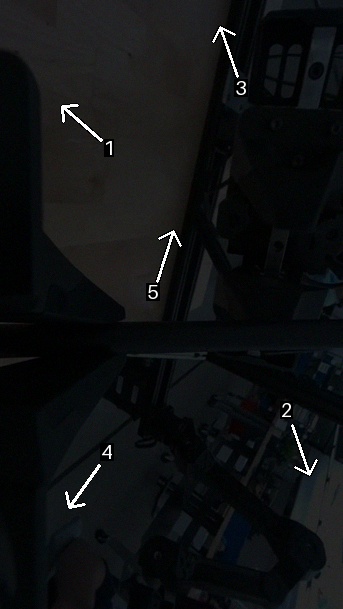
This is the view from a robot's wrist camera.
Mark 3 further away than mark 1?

Yes

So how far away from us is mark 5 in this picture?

53.0 cm

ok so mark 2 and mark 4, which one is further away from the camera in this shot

Mark 2

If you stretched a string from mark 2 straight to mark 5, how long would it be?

542.1 cm

